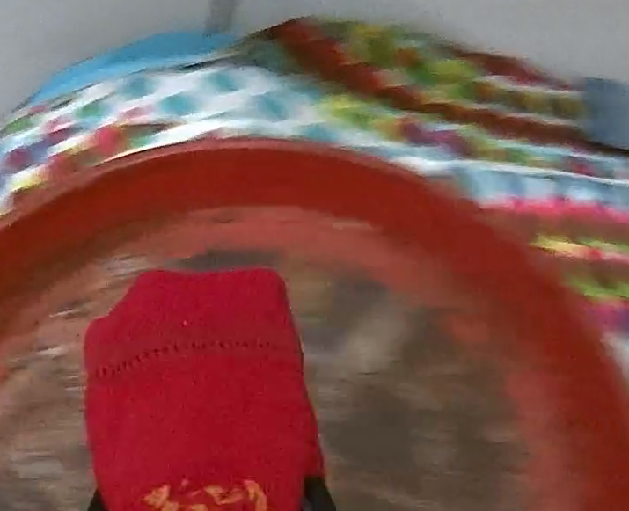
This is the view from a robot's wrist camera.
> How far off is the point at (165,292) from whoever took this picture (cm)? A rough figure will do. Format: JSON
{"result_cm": 13}
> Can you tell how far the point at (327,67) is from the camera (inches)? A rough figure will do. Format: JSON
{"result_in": 14}
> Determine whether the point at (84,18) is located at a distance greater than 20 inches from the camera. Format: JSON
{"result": false}
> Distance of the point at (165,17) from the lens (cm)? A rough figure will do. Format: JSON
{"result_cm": 37}
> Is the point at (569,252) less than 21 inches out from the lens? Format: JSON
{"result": true}
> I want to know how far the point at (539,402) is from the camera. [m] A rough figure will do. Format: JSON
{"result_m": 0.22}
